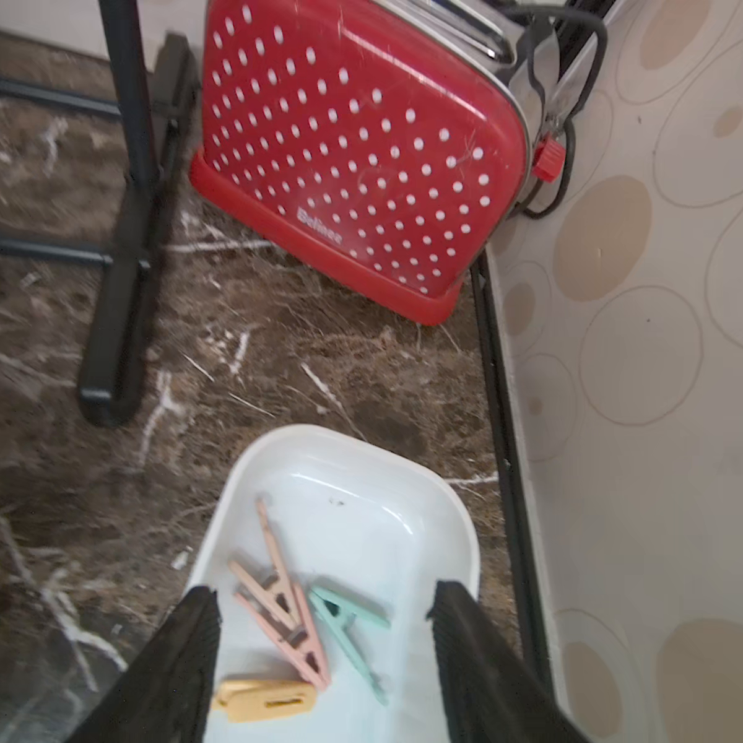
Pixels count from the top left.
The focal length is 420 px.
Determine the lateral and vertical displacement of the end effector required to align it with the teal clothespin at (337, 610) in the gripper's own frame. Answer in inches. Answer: It's 0.3 in to the right and 6.9 in down in the gripper's frame.
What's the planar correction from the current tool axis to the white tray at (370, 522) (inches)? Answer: The sideways and vertical offset from the gripper's axis to the white tray at (370, 522) is 1.3 in to the right and 5.9 in down.
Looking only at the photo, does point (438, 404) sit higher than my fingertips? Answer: Yes.
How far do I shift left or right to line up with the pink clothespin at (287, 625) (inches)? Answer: It's 1.0 in to the left.
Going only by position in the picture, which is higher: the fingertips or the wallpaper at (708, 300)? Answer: In the picture, the wallpaper at (708, 300) appears higher than the fingertips.
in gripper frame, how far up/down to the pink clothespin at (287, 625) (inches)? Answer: In the tool frame, the vertical correction needed to align with the pink clothespin at (287, 625) is 6.6 in down.
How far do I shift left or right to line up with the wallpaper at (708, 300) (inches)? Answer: It's 10.3 in to the right.
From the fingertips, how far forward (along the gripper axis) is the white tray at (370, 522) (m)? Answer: 0.171 m forward.
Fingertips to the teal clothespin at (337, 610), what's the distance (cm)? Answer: It measures 21.4 cm.
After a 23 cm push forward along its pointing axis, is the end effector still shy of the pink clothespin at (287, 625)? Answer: No
